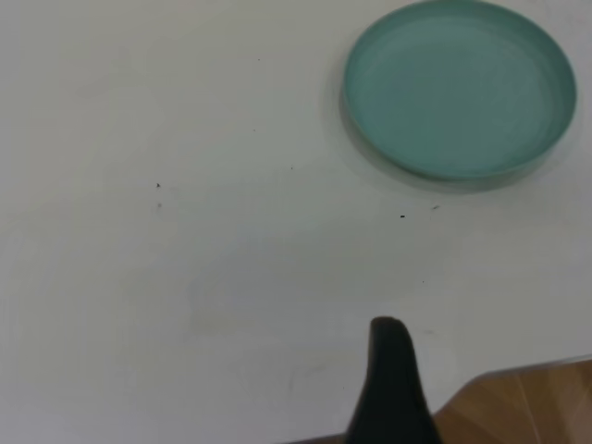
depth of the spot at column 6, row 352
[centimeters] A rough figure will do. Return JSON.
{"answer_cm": 44}
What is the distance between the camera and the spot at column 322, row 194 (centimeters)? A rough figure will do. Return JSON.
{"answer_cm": 48}
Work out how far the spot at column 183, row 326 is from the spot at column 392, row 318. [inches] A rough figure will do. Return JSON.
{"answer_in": 6}
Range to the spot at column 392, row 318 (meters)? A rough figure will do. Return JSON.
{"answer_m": 0.43}
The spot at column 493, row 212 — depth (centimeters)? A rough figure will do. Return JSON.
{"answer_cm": 47}
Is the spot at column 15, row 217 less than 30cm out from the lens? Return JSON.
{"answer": false}
